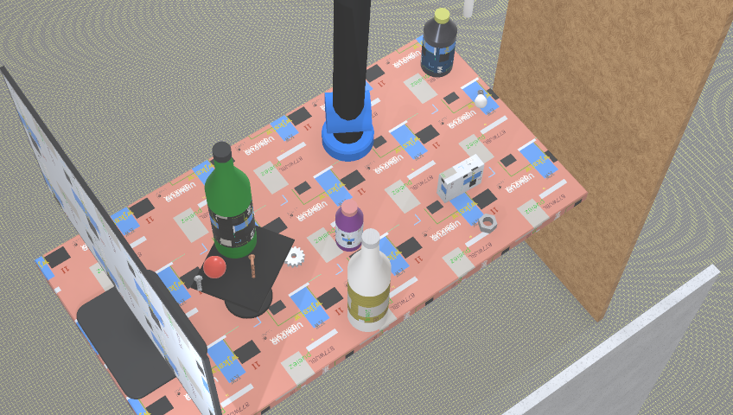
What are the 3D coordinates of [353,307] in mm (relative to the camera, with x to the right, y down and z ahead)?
(-24, 179, 2228)

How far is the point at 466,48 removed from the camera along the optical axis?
3.730 meters

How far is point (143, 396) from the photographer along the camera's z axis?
7.268 ft

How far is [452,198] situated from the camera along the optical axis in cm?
243.4

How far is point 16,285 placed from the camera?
10.865 ft

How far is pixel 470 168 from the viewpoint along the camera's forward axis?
7.838 feet

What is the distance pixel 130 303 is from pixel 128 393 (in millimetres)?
177

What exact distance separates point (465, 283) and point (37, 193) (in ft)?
3.981

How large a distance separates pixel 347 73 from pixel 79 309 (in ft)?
2.172

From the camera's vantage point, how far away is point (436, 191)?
7.999 feet

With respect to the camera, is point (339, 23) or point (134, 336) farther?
point (134, 336)

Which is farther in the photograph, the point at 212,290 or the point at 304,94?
the point at 304,94

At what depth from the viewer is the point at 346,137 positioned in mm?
2436

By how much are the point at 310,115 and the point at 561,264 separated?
1040mm

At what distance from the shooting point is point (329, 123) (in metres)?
2.377

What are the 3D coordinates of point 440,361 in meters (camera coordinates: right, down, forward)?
(0.192, 0.401, 3.224)

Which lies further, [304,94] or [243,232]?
[304,94]
